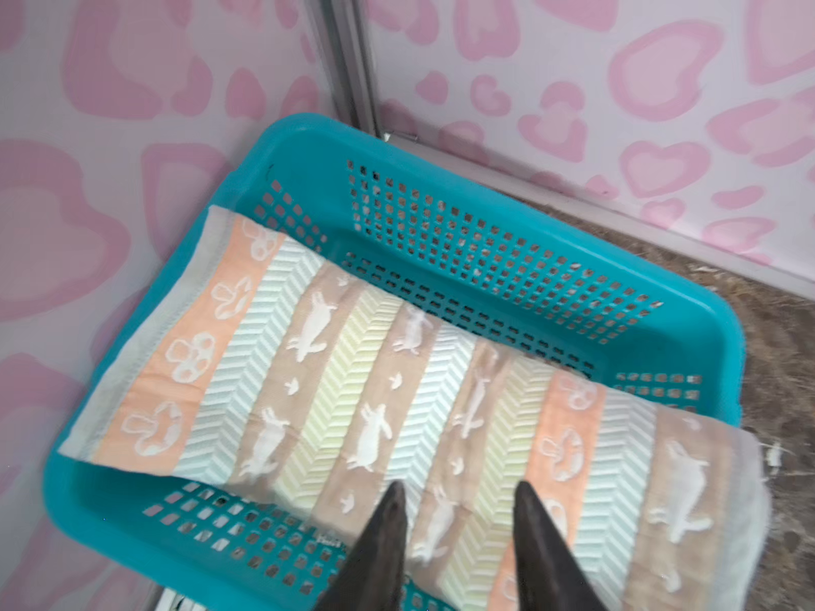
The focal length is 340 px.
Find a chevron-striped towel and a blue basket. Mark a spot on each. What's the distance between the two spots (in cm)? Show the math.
Chevron-striped towel: pixel (288, 389), depth ≈ 23.4 cm
Blue basket: pixel (488, 264), depth ≈ 28.1 cm
Offset in the image plane ≈ 16.4 cm
Depth offset = 28.1 - 23.4 = 4.7 cm
Straight-line distance = √(offset in the image plane² + depth offset²) = √(16.4² + 4.7²) = 17.1 cm
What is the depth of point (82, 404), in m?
0.185
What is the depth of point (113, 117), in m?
0.158
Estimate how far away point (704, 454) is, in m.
0.187
